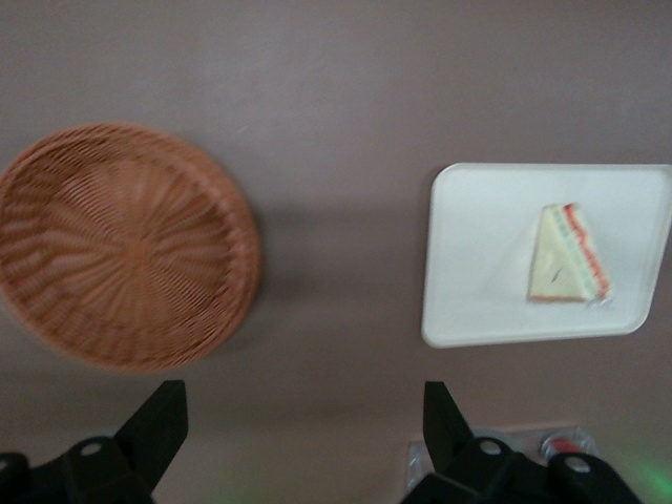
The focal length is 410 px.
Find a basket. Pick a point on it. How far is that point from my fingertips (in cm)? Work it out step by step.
Where the fingertips would meet: at (308, 388), depth ≈ 16.3 cm
Basket: at (120, 246), depth ≈ 49.5 cm
Ahead = object depth − fingertip depth = 49.5 − 16.3 = 33.2 cm
Right of the fingertips ≈ -25.5 cm
Down from the fingertips ≈ -6.6 cm
Straight-line distance = √(ahead² + right² + down²) = √(33.2² + (-25.5)² + (-6.6)²) = 42.4 cm
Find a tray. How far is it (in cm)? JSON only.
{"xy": [471, 261], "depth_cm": 58.5}
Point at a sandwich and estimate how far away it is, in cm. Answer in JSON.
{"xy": [564, 257], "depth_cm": 54.1}
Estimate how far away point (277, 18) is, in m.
0.464
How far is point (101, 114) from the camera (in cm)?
46.3
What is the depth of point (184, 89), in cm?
46.9
